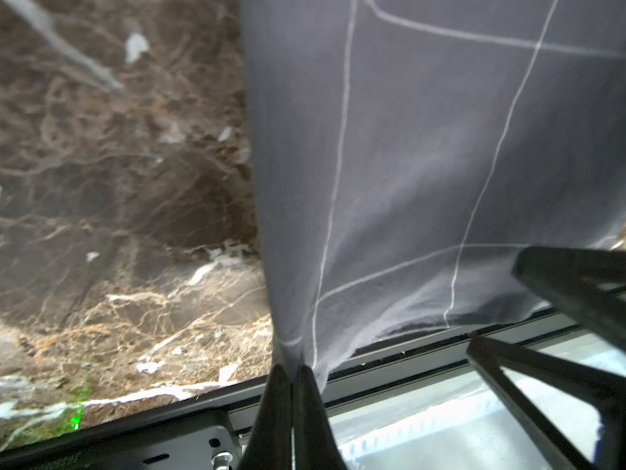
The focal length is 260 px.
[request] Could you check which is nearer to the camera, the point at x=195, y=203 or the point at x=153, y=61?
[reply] the point at x=153, y=61
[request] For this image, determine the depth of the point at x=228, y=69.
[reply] 0.085 m
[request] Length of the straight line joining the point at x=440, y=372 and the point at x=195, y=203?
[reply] 0.208 m
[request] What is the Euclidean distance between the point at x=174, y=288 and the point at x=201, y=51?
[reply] 0.090 m
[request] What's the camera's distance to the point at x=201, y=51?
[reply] 0.081 m
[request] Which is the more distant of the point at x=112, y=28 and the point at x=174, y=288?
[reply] the point at x=174, y=288
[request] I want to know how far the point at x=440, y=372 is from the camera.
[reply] 0.207 m
